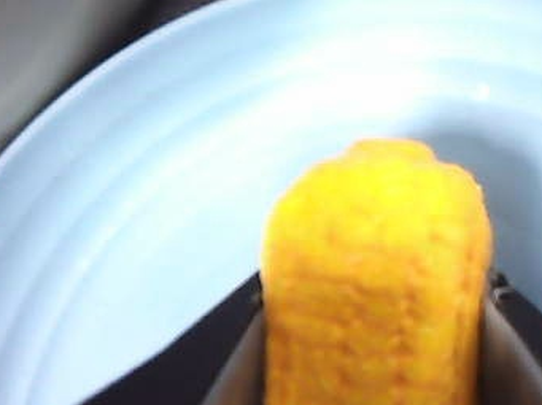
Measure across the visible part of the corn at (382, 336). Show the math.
Real span ≈ 3.2 cm
Edge pixels: (267, 335), (478, 337)
Span in the image = √((478 − 267)² + (337 − 335)²) = 211 px
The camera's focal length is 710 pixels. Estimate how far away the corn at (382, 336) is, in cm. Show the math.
Depth = focal length × real span ÷ span in the image = 710 × 3.2 ÷ 211 = 10.8 cm
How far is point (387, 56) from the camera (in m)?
0.148
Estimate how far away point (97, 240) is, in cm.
15.7
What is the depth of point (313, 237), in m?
0.106
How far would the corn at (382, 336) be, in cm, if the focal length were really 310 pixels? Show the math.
Depth = focal length × real span ÷ span in the image = 310 × 3.2 ÷ 211 = 4.7 cm
